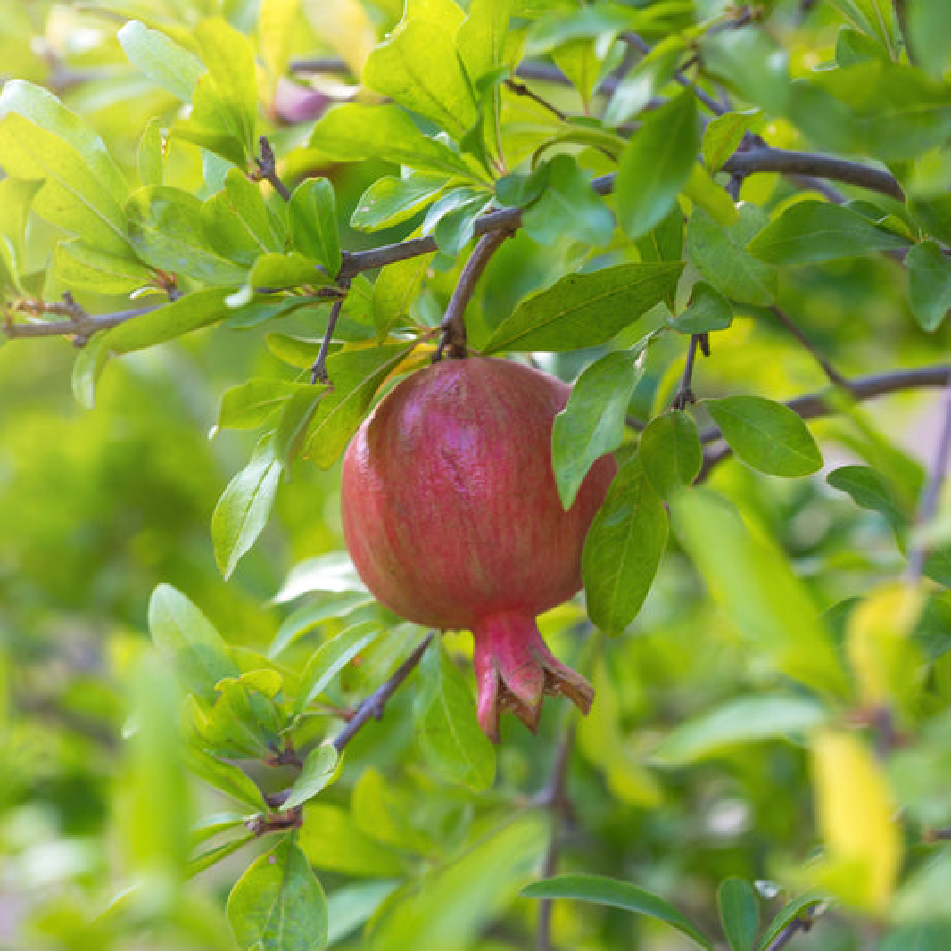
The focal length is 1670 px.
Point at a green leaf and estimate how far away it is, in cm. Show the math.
Position in the image: (757, 589)
Edges: (680, 493), (841, 694)
Size in pixels = √((841 − 680)² + (694 − 493)²) = 258 px
Physical size ≈ 5.4 cm
Distance = focal length × physical size ÷ size in pixels = 1670 × 5.4 ÷ 258 = 35.0 cm
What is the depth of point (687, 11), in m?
0.411
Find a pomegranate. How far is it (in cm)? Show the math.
Position in the image: (473, 521)
Edges: (434, 364), (530, 728)
Size in pixels = √((530 − 434)² + (728 − 364)²) = 376 px
Physical size ≈ 10.8 cm
Distance = focal length × physical size ÷ size in pixels = 1670 × 10.8 ÷ 376 = 48.0 cm
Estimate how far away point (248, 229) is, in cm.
47.5
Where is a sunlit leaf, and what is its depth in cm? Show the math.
Position in the image: (616, 900)
Edges: (525, 887), (712, 944)
Size in pixels = √((712 − 525)² + (944 − 887)²) = 195 px
Physical size ≈ 5.4 cm
Distance = focal length × physical size ÷ size in pixels = 1670 × 5.4 ÷ 195 = 46.2 cm
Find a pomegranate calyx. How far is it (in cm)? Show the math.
Position in the image: (520, 673)
Edges: (475, 625), (582, 712)
Size in pixels = √((582 − 475)² + (712 − 625)²) = 138 px
Physical size ≈ 4.1 cm
Distance = focal length × physical size ÷ size in pixels = 1670 × 4.1 ÷ 138 = 49.6 cm
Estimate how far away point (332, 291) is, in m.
0.475
